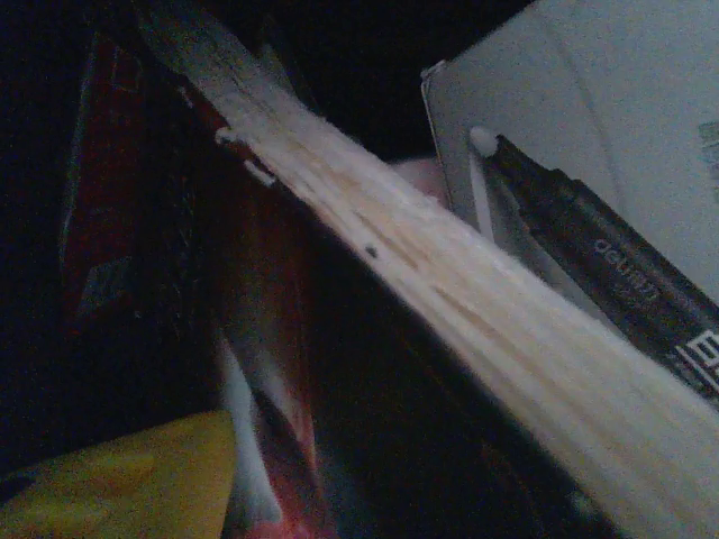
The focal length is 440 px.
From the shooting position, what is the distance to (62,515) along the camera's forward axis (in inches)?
2.30

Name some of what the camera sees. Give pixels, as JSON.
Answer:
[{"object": "red-covered book", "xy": [449, 326]}, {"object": "black marker", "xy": [606, 258]}]

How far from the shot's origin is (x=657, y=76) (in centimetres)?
10.3

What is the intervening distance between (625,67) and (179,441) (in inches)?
5.07

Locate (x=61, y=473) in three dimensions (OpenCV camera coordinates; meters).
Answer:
(-0.046, 0.031, 0.066)

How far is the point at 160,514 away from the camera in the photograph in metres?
0.062

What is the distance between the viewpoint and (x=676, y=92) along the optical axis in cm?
10.1

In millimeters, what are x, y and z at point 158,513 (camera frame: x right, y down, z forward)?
(-29, 35, 62)

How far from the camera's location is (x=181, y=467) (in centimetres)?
6.9

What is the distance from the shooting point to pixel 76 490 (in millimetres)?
64

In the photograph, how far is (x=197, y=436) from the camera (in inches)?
3.07

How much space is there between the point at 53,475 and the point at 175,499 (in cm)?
1.8

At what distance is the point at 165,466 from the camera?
6.8 cm
